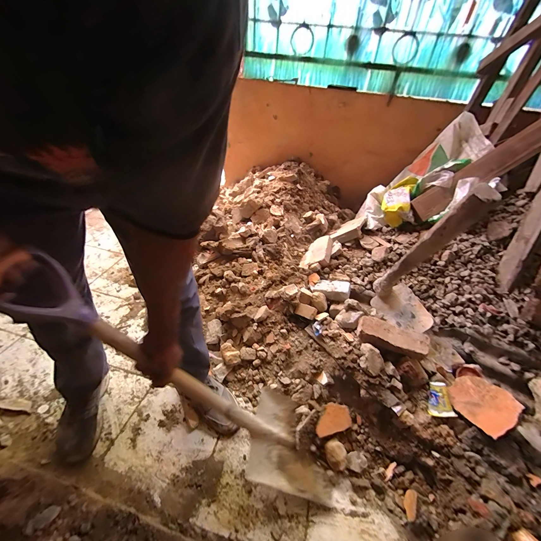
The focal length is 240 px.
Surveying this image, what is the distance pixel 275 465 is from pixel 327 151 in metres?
1.585

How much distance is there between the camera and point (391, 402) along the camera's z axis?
72.0 centimetres

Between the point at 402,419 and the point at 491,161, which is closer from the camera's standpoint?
the point at 402,419

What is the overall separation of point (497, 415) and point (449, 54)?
152.1 cm

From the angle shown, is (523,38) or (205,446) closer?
(205,446)

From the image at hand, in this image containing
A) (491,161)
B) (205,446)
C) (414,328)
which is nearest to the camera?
(205,446)

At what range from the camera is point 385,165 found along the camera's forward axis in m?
1.440

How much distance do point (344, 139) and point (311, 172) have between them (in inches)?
11.71

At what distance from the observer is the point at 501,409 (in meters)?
0.660

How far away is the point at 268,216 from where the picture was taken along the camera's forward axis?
4.093ft

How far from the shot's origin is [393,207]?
41.96 inches

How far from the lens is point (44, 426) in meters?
0.742

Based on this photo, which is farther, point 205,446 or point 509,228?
point 509,228

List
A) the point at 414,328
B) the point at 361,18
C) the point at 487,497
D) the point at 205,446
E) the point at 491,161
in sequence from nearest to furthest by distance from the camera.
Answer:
the point at 487,497 → the point at 205,446 → the point at 414,328 → the point at 491,161 → the point at 361,18

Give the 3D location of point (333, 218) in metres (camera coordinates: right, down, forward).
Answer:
(0.339, -0.281, 1.317)

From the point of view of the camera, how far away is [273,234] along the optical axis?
1138mm

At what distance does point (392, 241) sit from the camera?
1066 mm

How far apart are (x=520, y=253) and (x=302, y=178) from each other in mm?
982

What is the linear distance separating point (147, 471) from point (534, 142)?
1676mm

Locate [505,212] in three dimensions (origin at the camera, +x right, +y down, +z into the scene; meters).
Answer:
(0.901, -0.221, 0.938)

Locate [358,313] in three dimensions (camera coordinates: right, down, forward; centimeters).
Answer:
(31.1, 15.3, 86.5)

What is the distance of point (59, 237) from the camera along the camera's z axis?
485 millimetres

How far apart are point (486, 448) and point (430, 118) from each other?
1.478 metres
